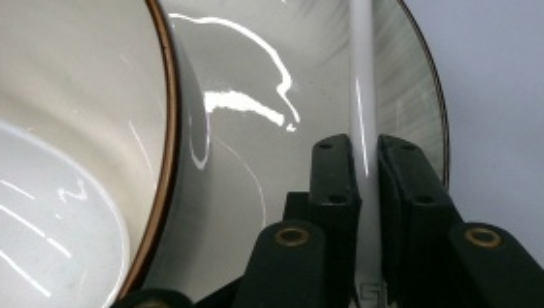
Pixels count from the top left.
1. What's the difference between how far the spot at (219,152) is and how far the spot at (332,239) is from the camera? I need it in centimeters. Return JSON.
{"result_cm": 6.0}
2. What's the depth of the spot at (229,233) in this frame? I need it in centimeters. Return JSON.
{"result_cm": 13.0}
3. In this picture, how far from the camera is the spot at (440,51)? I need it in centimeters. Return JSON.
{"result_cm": 14.6}
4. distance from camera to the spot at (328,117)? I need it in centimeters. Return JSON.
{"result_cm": 13.6}
